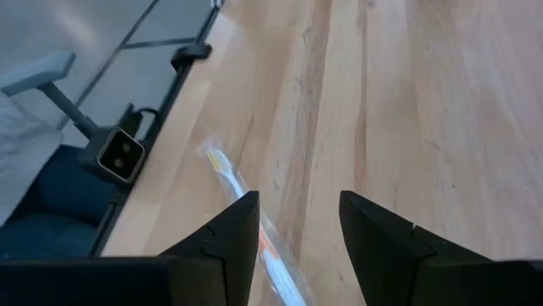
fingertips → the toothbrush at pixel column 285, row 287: 115 millimetres
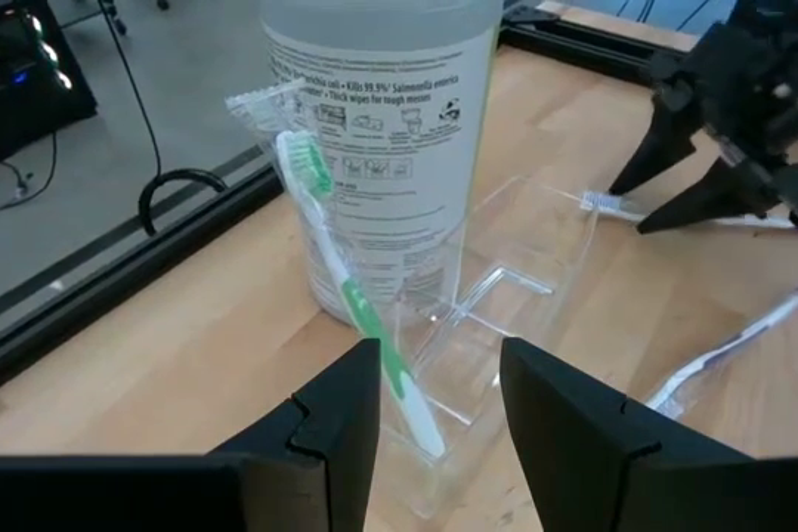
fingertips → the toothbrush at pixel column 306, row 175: 101 millimetres
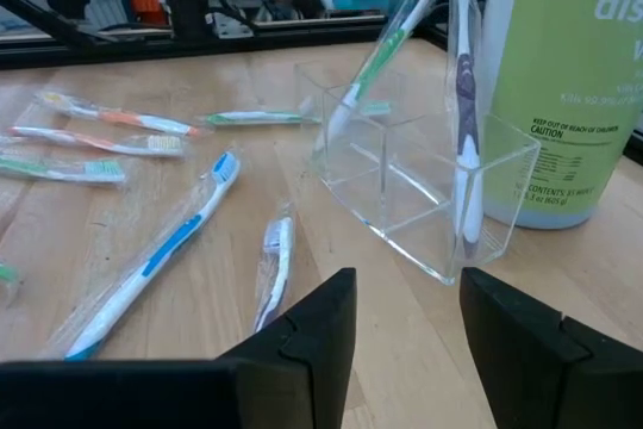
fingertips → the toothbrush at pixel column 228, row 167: 225 millimetres
